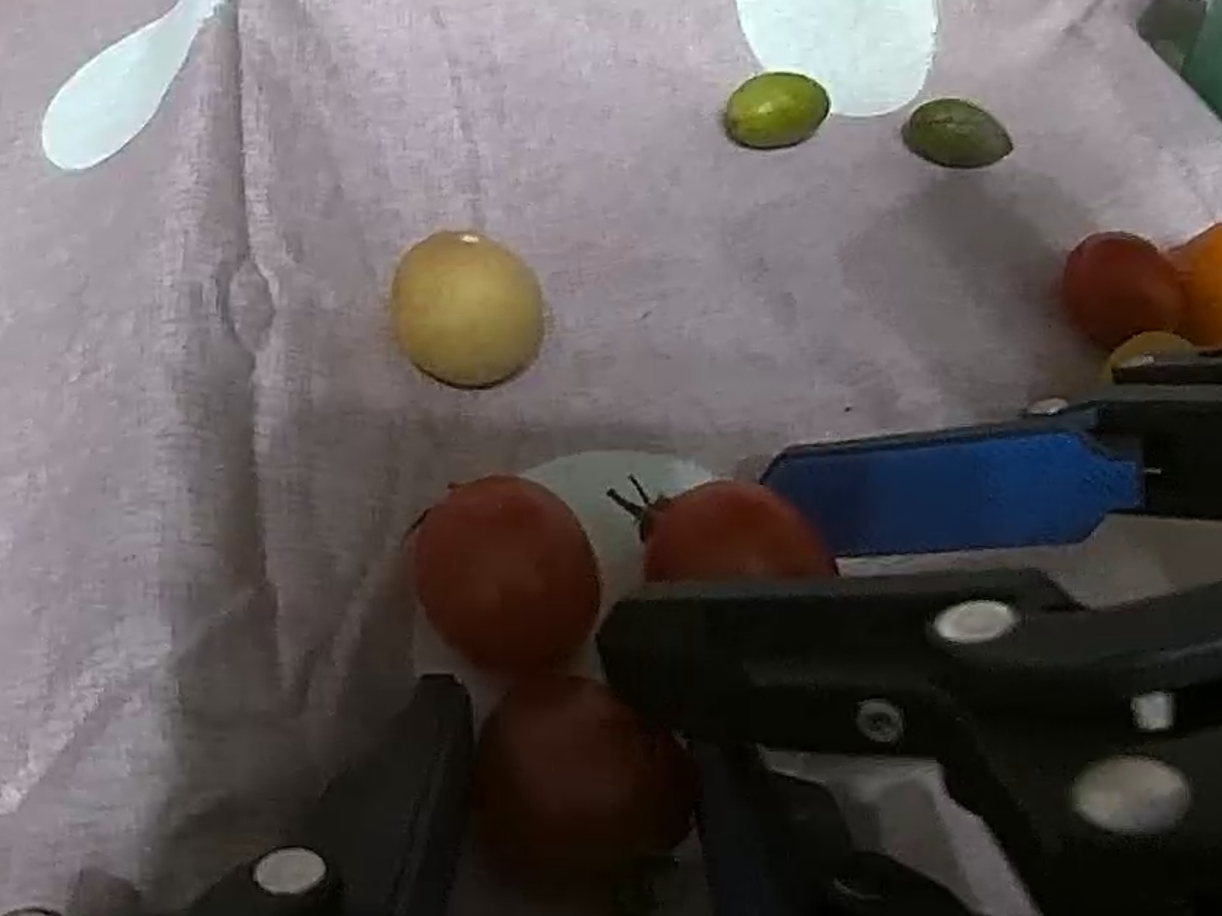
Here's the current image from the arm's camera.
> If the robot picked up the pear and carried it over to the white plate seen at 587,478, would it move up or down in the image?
down
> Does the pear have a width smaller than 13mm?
no
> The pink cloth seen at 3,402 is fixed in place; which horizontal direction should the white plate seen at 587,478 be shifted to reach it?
left
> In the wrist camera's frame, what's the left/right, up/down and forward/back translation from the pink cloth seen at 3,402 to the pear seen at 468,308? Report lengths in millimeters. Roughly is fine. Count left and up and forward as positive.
[-90, 14, 4]
